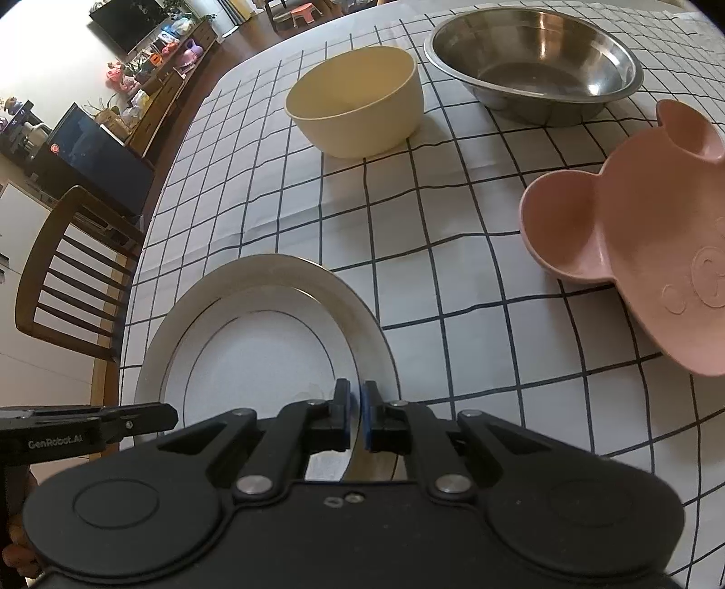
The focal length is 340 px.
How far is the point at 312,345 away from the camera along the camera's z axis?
17.4cm

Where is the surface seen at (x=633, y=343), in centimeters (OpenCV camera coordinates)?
(15.9, 2.0, 14.6)

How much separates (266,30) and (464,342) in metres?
4.01

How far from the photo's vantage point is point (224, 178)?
331 millimetres

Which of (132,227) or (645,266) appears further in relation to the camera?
(132,227)

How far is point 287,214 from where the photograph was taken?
0.27 metres

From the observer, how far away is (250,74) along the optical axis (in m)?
0.43

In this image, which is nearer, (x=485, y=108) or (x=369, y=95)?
(x=485, y=108)

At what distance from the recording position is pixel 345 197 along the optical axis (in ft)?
0.84

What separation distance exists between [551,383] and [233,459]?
0.16 metres

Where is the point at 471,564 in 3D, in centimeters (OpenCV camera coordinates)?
(1.6, 3.7, 3.6)

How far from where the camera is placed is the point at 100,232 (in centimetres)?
166.9

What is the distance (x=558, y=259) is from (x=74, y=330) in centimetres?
173.3

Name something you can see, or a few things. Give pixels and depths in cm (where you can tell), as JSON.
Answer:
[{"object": "cream bowl", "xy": [358, 103]}, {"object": "steel bowl", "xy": [534, 63], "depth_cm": 23.2}, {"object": "pink bear-shaped plate", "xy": [635, 253], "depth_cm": 15.7}, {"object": "wooden chair", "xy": [68, 272]}, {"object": "larger white plate", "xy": [267, 271], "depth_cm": 18.8}, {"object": "small white plate", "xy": [263, 363], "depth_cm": 18.5}]

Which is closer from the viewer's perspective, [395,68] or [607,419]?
[607,419]

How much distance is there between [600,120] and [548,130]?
0.06 metres

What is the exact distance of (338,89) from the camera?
0.27 meters

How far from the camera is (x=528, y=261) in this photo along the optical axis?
0.19 meters
